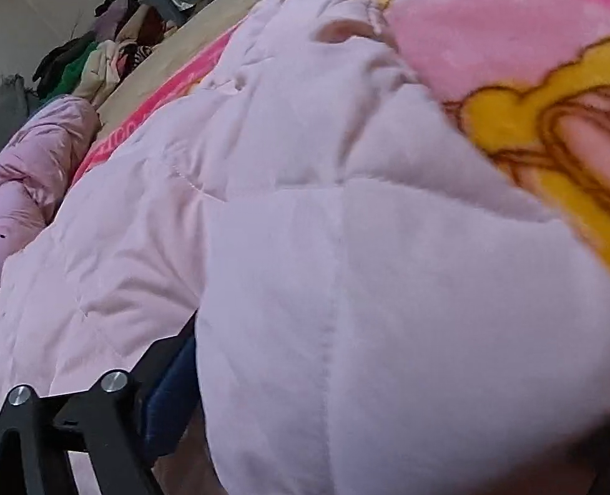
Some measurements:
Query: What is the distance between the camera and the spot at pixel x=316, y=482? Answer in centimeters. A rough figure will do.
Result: Its depth is about 7 centimeters.
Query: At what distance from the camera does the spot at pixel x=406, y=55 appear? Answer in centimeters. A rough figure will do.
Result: Depth: 25 centimeters.
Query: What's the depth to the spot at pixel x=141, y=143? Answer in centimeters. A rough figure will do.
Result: I'd say 20 centimeters.
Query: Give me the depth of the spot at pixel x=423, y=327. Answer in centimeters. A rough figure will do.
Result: 7 centimeters.
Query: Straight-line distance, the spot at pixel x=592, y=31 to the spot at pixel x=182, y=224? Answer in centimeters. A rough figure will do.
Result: They're about 24 centimeters apart.
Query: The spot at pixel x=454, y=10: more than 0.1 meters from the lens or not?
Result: yes
